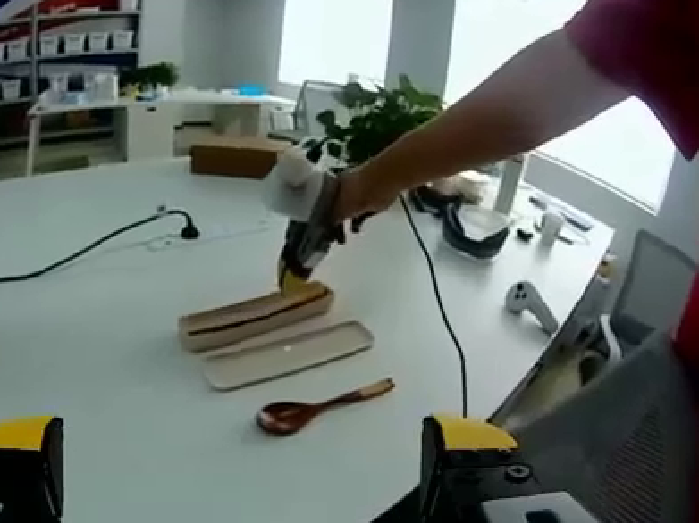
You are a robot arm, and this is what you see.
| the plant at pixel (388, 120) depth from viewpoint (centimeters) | 105.8 |
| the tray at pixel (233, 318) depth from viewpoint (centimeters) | 49.0 |
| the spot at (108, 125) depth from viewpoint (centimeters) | 410.1 |
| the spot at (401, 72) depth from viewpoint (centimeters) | 305.9 |
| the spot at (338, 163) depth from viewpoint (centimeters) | 105.9 |
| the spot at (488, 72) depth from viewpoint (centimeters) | 251.0 |
